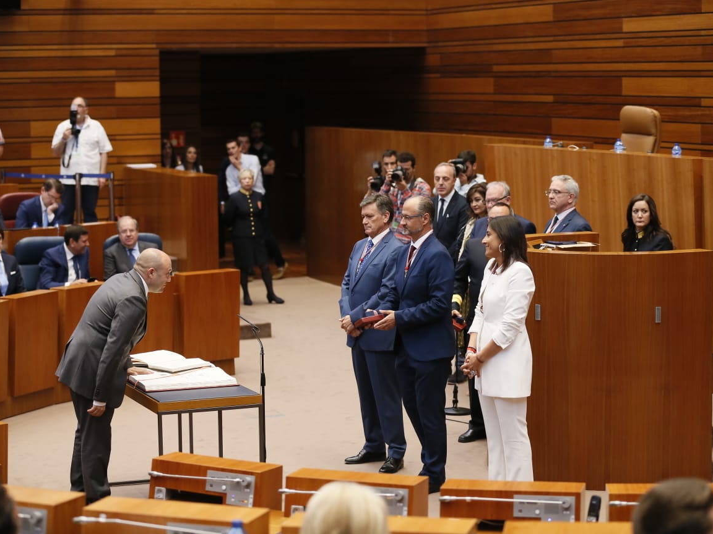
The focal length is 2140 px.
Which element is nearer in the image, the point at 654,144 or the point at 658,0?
the point at 654,144

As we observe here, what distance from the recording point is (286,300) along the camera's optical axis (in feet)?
69.6

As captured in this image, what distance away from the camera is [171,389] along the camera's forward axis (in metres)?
9.71

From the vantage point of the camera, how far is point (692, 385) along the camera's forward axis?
1036 cm

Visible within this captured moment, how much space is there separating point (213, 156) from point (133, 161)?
805cm

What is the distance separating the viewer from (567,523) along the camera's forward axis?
5852 millimetres

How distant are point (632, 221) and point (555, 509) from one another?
5.82m

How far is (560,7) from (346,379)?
6114 millimetres

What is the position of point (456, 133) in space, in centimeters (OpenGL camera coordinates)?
(103, 137, -2199)

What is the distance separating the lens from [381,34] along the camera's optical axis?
23.8 metres

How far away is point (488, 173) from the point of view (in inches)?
673

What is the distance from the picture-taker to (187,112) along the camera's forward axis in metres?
27.8

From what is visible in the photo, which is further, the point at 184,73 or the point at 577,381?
the point at 184,73

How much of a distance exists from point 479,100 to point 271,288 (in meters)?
3.60

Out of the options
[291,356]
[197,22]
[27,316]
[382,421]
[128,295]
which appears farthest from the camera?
[197,22]

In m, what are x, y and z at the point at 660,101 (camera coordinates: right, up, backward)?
(2.53, 1.38, -17.84)

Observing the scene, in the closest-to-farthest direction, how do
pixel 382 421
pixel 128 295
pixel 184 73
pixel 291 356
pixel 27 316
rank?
pixel 128 295, pixel 382 421, pixel 27 316, pixel 291 356, pixel 184 73

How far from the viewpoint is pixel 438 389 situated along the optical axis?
34.5 feet

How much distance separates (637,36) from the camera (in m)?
18.3

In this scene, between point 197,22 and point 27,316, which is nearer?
point 27,316

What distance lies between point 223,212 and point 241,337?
2852 mm

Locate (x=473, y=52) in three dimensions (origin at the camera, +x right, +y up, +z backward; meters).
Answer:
(1.24, 2.27, -22.68)

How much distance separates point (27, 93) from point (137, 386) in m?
11.8
